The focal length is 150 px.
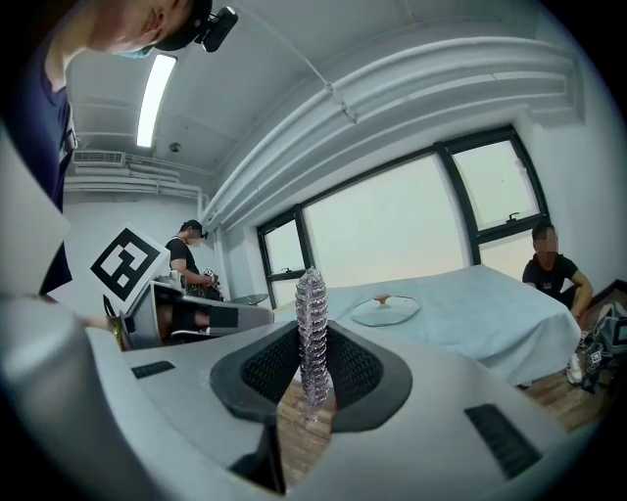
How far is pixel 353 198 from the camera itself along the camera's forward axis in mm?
1530

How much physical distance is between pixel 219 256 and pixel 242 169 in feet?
6.024

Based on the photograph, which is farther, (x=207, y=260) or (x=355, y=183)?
(x=207, y=260)

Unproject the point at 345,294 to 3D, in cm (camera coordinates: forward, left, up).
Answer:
(103.9, -23.7, -33.1)

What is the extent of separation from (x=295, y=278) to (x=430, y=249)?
165.6 centimetres

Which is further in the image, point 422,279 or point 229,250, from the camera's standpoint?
point 229,250

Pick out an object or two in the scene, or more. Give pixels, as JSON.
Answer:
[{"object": "silvery mesh scrubber", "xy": [313, 313]}]

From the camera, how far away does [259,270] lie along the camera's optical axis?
2.333 metres

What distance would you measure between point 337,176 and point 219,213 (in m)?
1.784

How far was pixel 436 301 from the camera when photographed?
0.500 meters

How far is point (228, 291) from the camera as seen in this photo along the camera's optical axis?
245.1 centimetres

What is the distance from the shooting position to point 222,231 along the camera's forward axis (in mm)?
2589

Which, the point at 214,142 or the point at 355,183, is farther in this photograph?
the point at 214,142

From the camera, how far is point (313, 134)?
1028mm

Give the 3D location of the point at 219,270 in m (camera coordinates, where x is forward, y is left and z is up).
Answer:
(2.499, 1.734, -0.413)

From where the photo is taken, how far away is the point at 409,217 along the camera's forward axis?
1.215 m

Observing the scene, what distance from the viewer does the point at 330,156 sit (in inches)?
50.59

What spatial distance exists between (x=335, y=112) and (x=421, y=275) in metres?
1.526
